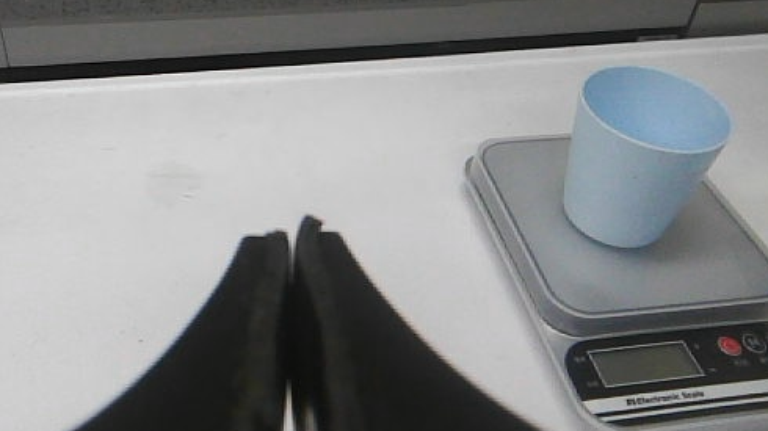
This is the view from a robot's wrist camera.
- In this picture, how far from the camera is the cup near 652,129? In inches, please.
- The depth is 17.2 inches.
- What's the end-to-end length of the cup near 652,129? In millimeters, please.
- My estimate is 101 millimeters.
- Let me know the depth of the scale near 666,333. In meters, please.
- It's roughly 0.411 meters from the lens.
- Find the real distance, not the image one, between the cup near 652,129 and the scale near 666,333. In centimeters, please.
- Approximately 11.1 centimeters.
